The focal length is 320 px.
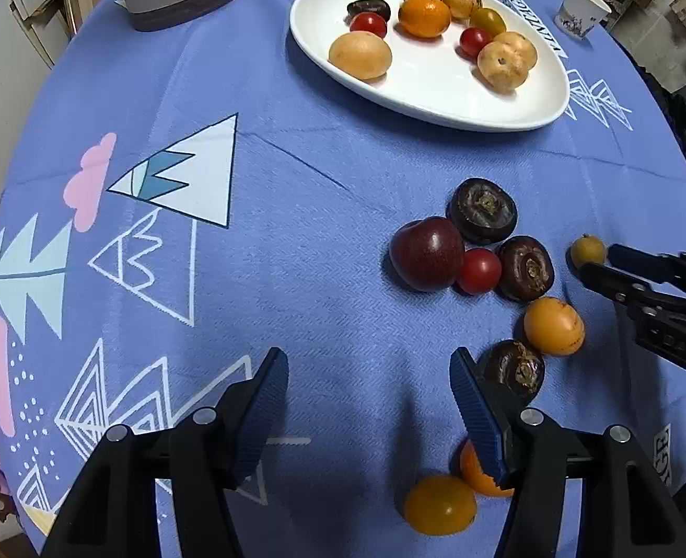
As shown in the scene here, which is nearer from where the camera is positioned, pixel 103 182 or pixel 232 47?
pixel 103 182

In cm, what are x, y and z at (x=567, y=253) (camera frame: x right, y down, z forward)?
(16.4, -1.8, 19.4)

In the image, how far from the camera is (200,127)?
0.201 m

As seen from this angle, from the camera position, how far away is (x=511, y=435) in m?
0.069

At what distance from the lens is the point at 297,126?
0.666 feet

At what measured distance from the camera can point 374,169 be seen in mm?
198

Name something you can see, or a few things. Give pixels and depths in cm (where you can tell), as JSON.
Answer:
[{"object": "orange loquat", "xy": [554, 326], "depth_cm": 15.3}, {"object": "white plate", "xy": [421, 93], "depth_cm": 21.0}, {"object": "paper cup", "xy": [582, 9]}, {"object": "yellow tomato", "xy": [439, 505], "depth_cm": 12.6}, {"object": "cherry tomato", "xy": [480, 270], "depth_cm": 16.6}, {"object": "dark red plum", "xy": [426, 254], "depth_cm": 15.5}]

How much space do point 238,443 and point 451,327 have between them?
0.459 ft

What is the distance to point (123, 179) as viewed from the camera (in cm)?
18.9

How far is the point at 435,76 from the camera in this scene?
0.216m

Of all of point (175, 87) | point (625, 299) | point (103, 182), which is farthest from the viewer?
point (175, 87)

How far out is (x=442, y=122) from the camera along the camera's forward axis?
182mm

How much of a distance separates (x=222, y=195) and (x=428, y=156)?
0.457 ft

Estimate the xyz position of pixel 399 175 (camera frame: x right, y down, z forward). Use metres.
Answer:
(0.036, -0.067, 0.198)

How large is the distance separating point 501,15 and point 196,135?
0.335 meters

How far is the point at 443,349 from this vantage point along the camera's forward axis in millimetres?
175

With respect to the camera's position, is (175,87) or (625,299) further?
(175,87)

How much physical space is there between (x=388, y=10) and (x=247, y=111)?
0.521 feet
